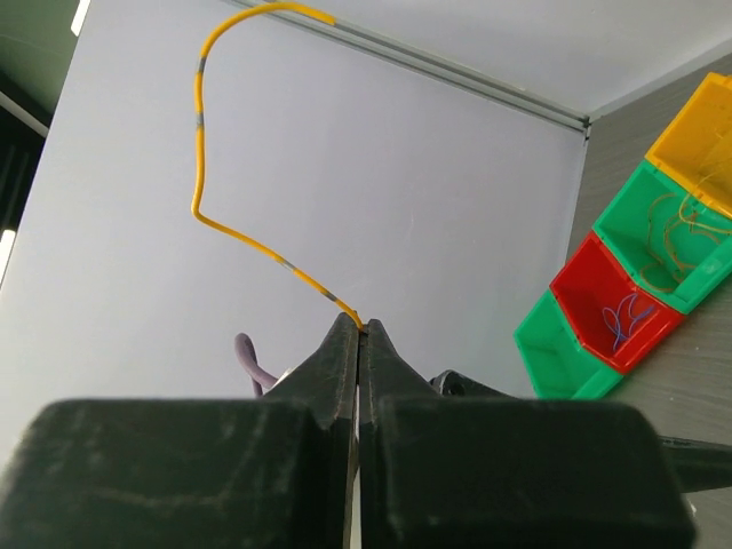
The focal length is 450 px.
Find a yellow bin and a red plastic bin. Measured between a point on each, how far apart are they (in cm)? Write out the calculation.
Yellow bin: pixel (692, 151), depth ≈ 59.9 cm
Red plastic bin: pixel (593, 283), depth ≈ 72.8 cm
Difference in the image plane ≈ 19.4 cm
Depth difference = 72.8 − 59.9 = 12.9 cm
Distance = √(difference in the image plane² + depth difference²) = √(19.4² + 12.9²) = 23.3 cm
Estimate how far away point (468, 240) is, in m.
0.885
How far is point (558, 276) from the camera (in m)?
0.730
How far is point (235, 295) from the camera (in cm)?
78.2
